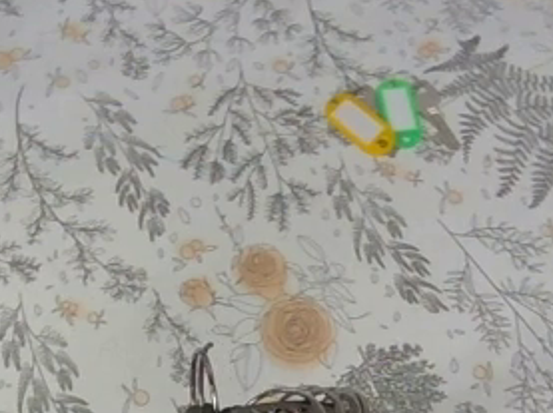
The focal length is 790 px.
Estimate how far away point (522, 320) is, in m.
0.428
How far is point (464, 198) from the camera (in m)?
0.456
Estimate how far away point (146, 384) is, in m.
0.409
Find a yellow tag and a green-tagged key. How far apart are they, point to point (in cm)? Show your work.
Yellow tag: pixel (360, 124), depth ~ 46.7 cm
Green-tagged key: pixel (396, 94), depth ~ 47.7 cm
Offset across the image ~ 3.2 cm
Depth offset = 47.7 - 46.7 = 1.0 cm
Straight-line distance = sqrt(offset across the image**2 + depth offset**2) = sqrt(3.2**2 + 1.0**2) = 3.4 cm
